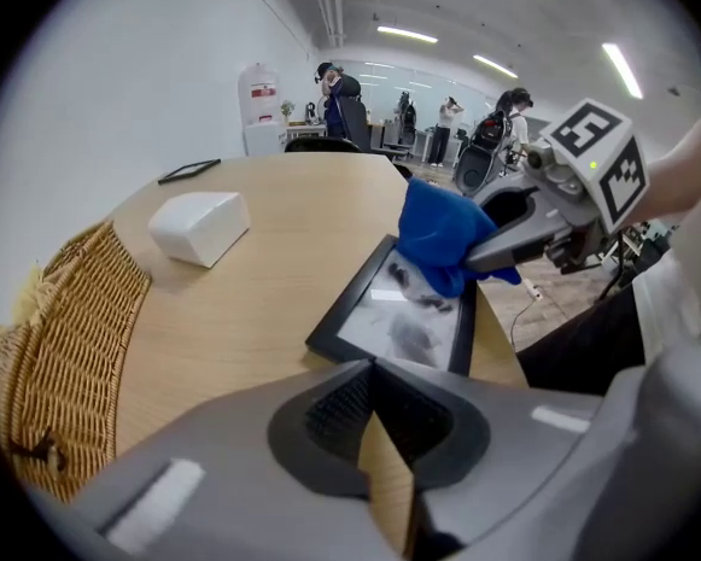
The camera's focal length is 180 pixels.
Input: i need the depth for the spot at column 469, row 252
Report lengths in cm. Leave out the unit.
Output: 14.1
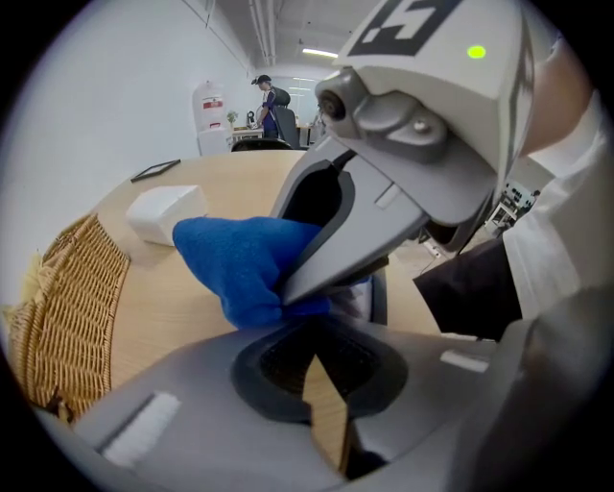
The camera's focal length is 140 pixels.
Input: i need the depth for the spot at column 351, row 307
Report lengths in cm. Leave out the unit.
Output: 12.1
